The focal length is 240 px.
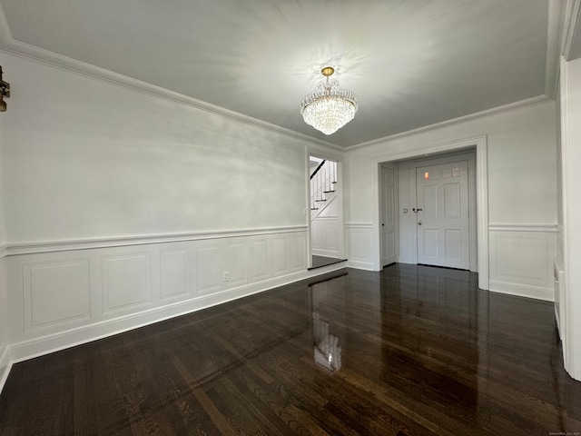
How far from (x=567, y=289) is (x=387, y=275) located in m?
2.95

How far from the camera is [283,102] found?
10.4 feet

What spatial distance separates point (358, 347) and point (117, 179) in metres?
2.99

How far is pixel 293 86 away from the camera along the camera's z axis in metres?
2.77

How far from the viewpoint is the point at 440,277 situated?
4.40m

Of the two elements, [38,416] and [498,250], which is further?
[498,250]

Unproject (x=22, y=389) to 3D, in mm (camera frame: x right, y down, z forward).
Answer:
(-1939, 1237, 1701)

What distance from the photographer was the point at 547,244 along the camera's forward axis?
322 cm

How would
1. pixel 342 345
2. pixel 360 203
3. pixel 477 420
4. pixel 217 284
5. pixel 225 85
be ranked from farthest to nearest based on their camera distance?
pixel 360 203 → pixel 217 284 → pixel 225 85 → pixel 342 345 → pixel 477 420

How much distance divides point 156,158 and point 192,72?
1.05 metres

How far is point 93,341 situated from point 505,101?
228 inches

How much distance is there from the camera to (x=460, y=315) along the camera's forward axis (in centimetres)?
277

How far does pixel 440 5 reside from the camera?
1.73m

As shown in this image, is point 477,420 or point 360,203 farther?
point 360,203

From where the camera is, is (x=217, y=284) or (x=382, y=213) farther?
(x=382, y=213)

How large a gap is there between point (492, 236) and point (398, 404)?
11.0 feet

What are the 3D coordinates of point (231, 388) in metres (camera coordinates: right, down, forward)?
(-0.42, 1.21, 1.68)

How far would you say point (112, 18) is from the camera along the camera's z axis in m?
1.79

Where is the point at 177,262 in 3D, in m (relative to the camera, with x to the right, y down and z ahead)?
(-1.43, 0.57, 2.97)

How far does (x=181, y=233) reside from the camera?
3000 mm

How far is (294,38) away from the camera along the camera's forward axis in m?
2.02

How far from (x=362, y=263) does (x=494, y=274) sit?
7.29ft

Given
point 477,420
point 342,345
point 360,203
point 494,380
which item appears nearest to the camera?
point 477,420
